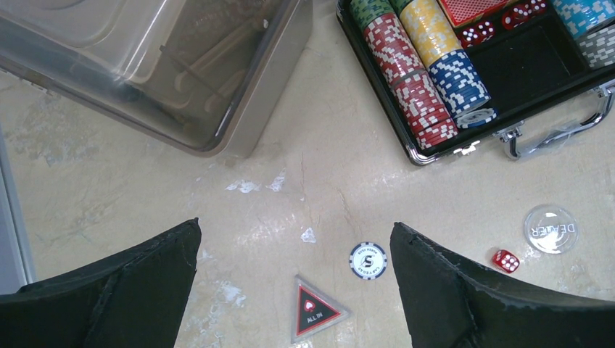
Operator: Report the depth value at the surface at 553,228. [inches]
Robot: ~13 inches
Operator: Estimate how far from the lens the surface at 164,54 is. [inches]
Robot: ~7 inches
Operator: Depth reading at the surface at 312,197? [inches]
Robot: ~14 inches
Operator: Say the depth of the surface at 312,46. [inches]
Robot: ~15 inches
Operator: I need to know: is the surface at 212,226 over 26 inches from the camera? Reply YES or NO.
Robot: NO
